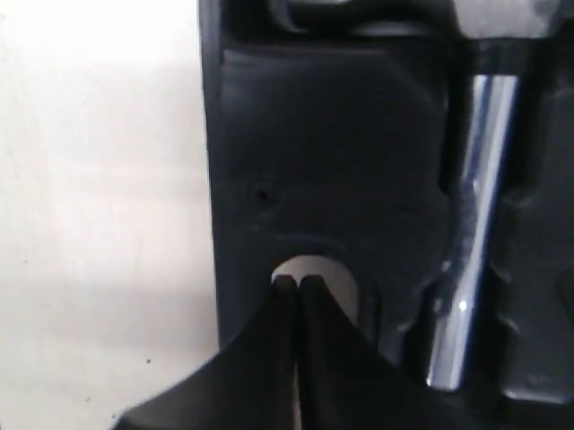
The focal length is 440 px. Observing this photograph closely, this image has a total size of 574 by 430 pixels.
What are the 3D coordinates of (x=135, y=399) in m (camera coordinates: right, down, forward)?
(-0.057, 0.078, 0.170)

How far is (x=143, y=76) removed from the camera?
0.419 ft

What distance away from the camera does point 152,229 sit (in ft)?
0.474

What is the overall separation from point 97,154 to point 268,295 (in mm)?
74

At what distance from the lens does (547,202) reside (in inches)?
4.06

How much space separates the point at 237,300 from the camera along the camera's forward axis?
4.87 inches

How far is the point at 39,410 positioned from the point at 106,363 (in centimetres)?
4.3

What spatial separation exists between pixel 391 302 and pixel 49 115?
114 millimetres

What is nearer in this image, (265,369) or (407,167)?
(265,369)

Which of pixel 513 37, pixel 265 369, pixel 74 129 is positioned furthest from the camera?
pixel 74 129

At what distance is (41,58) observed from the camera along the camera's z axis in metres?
0.130

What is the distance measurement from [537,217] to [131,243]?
4.68 inches

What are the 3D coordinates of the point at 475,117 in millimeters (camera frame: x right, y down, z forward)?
(43, -18, 102)

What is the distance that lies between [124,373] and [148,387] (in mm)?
11

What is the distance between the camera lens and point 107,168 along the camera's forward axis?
13.9cm

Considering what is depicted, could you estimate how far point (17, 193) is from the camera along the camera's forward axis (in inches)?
5.74

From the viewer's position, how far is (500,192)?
0.107 metres

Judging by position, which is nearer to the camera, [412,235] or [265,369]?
[265,369]

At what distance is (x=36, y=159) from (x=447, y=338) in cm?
13.3

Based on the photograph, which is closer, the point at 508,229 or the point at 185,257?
the point at 508,229

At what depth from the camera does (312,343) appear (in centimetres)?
8.2

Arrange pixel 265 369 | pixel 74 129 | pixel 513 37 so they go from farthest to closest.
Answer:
pixel 74 129
pixel 513 37
pixel 265 369

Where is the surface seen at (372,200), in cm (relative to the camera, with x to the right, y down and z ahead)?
(2.2, 0.1, 11.0)
